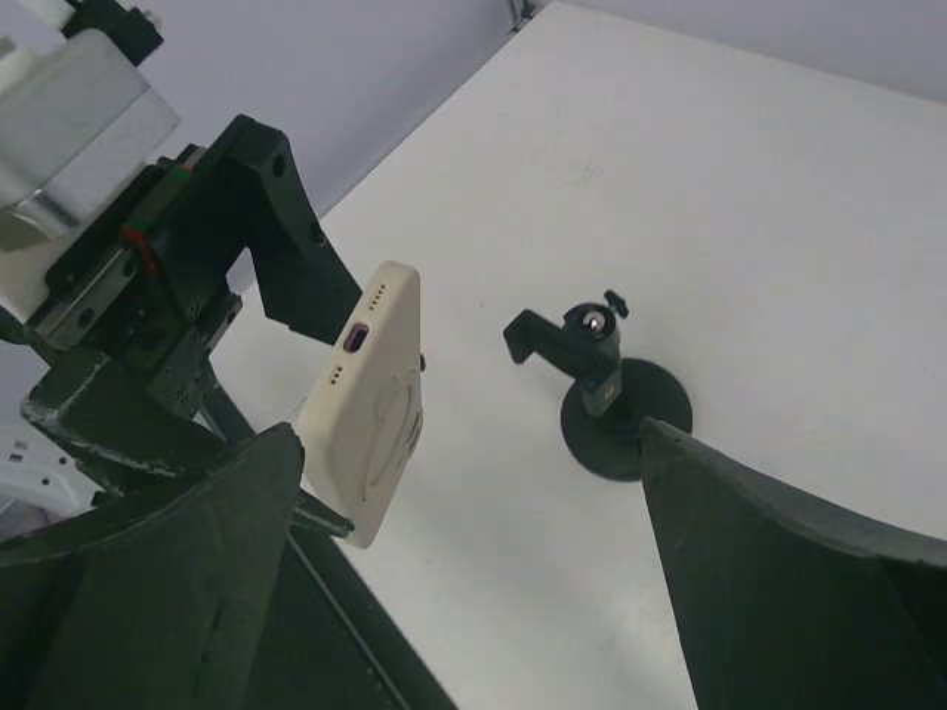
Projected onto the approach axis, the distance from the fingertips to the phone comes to two centimetres.
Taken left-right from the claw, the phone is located four centimetres left.
